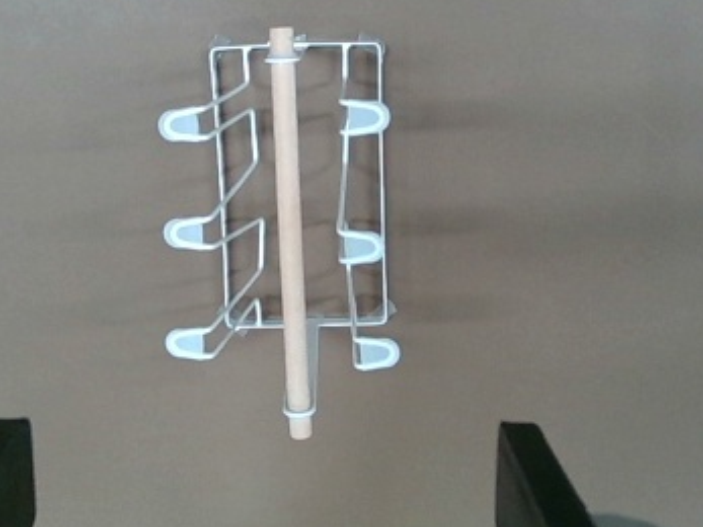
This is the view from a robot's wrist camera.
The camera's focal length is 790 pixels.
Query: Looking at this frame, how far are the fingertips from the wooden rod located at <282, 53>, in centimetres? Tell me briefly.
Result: Measured from the fingertips, the wooden rod located at <282, 53> is 31 centimetres away.
